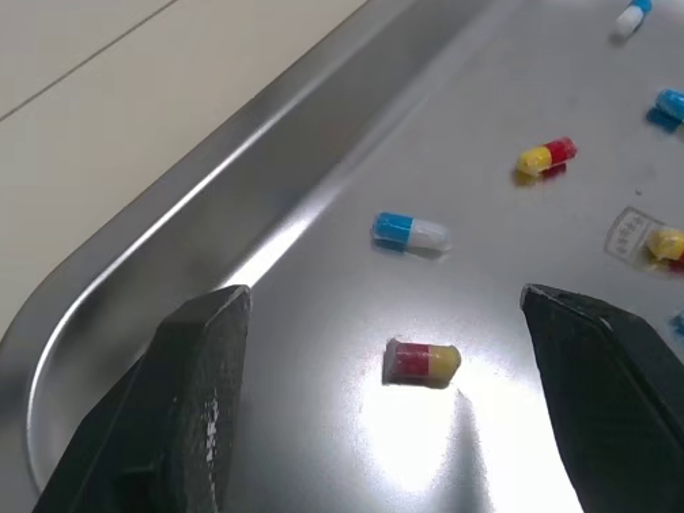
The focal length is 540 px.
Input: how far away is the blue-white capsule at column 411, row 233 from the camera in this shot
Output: Roughly 0.149 meters.
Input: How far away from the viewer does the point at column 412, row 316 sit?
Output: Roughly 0.140 meters.
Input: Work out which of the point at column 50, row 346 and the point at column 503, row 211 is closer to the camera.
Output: The point at column 50, row 346.
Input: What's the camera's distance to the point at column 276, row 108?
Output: Roughly 0.151 meters.
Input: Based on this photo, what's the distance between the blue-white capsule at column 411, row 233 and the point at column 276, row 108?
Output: Roughly 0.052 meters.
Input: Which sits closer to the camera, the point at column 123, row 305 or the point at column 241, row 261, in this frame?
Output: The point at column 123, row 305.
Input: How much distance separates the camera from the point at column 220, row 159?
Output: Roughly 0.140 meters.
